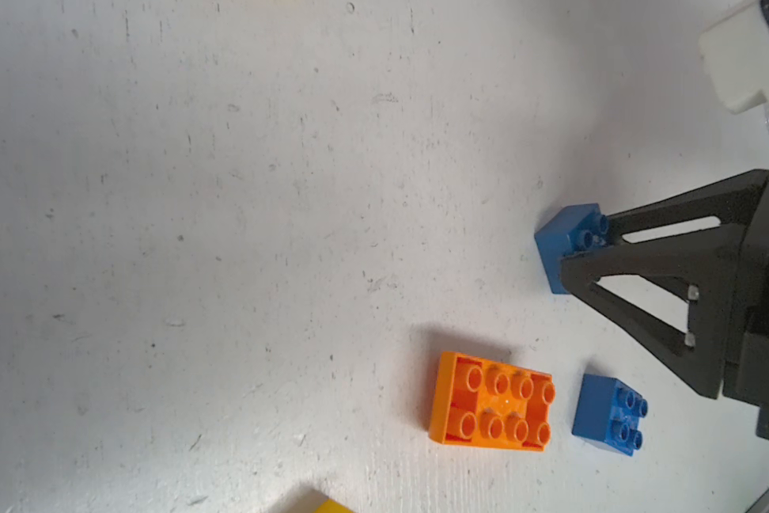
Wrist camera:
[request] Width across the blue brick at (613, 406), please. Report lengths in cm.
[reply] 3.5 centimetres
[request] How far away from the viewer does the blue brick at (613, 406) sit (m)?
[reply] 0.277 metres
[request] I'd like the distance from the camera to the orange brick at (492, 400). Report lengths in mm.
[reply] 221 millimetres
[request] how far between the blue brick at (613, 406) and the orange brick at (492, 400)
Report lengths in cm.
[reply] 9.5 centimetres
